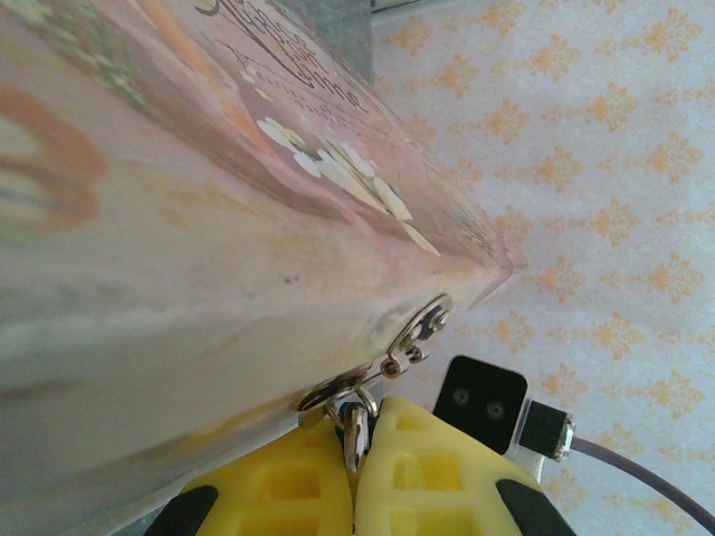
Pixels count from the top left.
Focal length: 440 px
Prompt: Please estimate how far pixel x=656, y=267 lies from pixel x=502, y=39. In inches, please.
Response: 13.9

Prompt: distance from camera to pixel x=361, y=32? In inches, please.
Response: 21.0

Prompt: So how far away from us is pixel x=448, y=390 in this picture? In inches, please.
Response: 9.1

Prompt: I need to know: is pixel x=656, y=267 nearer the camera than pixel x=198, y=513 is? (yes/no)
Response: no

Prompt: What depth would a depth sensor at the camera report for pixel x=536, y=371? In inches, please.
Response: 23.2

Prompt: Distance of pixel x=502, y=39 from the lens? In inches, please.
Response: 23.0

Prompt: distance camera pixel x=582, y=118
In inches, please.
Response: 21.7

